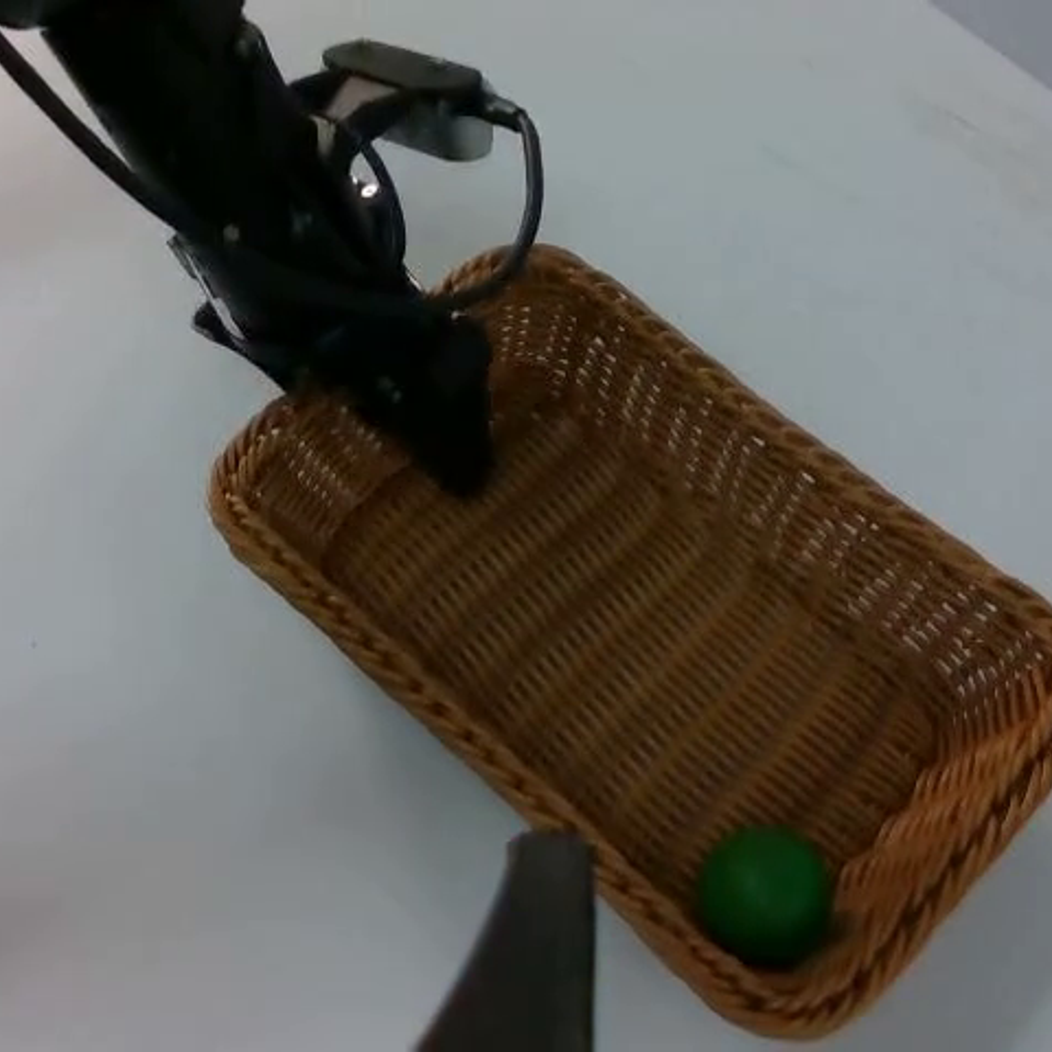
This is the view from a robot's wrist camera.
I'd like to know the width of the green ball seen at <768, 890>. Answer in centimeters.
4.3
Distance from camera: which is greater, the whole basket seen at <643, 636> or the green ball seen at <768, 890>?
whole basket
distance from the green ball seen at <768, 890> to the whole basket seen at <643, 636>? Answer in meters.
0.126
